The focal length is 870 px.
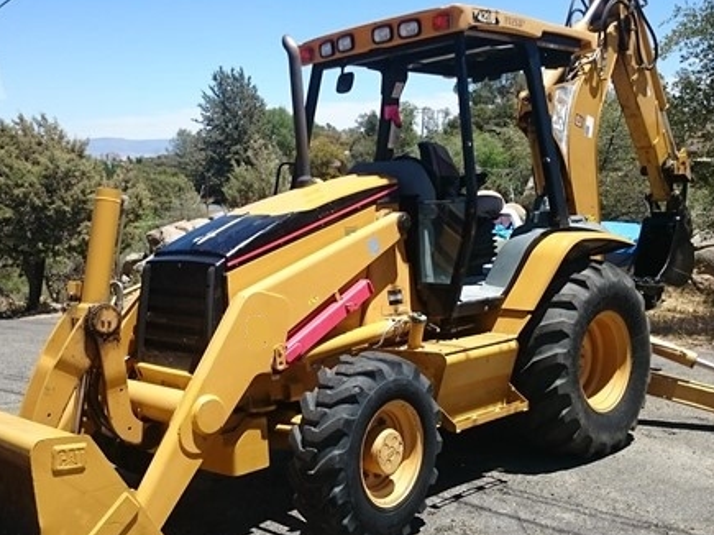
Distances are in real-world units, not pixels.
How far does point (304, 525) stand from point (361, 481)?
31.1 inches

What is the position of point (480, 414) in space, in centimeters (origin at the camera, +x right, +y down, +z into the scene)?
(72, 86, 511)

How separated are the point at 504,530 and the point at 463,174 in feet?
6.91

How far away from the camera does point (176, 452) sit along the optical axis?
149 inches

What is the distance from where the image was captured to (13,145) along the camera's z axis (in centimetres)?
2441

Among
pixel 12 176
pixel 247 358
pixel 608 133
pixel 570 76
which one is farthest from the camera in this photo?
pixel 12 176

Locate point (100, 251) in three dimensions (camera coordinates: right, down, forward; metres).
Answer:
(-1.20, -0.07, 4.06)

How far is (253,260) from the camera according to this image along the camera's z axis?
4.55 metres

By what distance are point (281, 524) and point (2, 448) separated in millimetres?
1750

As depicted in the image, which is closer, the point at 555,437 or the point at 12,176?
the point at 555,437

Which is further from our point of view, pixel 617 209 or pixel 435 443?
pixel 617 209

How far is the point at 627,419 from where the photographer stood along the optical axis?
590 cm

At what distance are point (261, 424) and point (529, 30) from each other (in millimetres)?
3039

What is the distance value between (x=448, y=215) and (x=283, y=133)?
48861 mm

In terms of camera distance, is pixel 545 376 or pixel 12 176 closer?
pixel 545 376

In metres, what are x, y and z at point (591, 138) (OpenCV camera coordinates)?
(1.73, -0.95, 6.48)

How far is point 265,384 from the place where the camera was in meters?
4.51

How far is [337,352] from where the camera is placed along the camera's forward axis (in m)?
4.68

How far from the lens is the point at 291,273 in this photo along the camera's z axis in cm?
445

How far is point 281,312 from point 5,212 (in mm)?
21386

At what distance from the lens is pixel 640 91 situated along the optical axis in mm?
7268

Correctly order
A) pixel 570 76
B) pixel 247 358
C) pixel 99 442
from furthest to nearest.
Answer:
1. pixel 570 76
2. pixel 99 442
3. pixel 247 358

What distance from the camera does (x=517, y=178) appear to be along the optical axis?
72.9 feet
